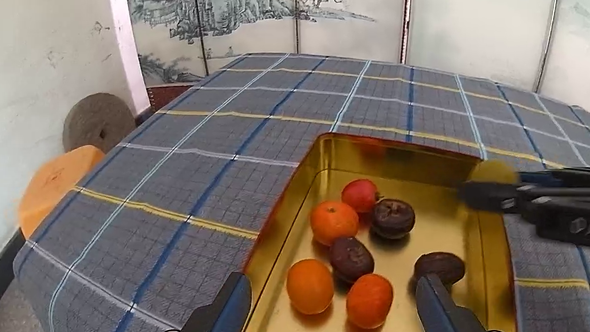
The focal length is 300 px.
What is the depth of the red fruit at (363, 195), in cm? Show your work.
Physical span ≈ 3.0 cm
Edge pixels: (347, 184), (374, 204)
Apparent span = √((374 - 347)² + (204 - 184)²) = 34 px
Depth = focal length · physical span / apparent span = 300 · 3.0 / 34 = 26.5 cm
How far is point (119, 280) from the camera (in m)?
0.220
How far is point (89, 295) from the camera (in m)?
0.203
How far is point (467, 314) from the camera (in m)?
0.084
